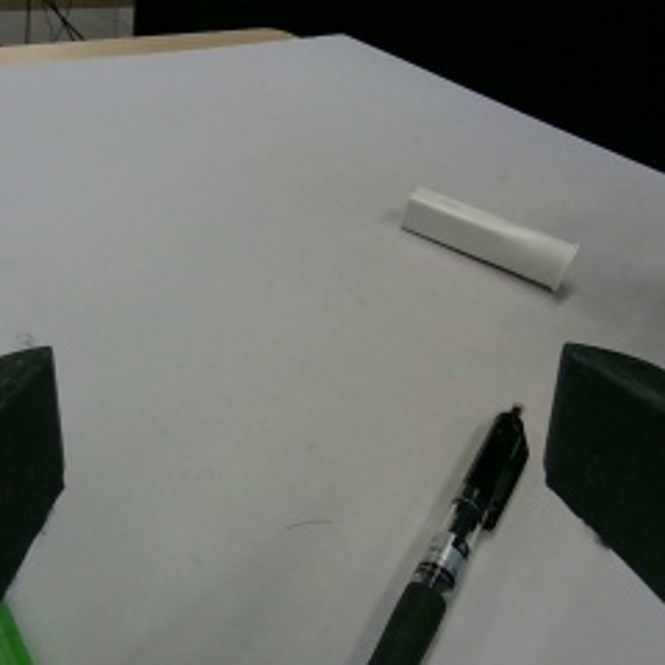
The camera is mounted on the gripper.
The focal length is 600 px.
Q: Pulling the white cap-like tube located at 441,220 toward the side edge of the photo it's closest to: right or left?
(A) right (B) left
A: A
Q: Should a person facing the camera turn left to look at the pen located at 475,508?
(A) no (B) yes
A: B
